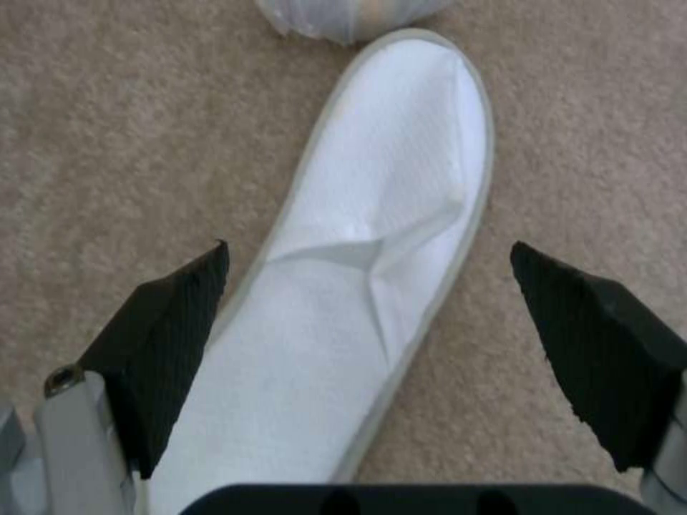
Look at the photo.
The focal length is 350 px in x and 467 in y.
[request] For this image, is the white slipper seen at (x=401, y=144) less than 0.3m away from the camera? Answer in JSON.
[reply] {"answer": true}
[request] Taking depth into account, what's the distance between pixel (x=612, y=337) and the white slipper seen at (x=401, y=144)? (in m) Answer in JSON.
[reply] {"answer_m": 0.137}
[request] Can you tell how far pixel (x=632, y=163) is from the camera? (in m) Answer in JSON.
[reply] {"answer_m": 0.272}
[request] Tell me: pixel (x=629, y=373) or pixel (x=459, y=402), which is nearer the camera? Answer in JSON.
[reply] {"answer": "pixel (x=629, y=373)"}
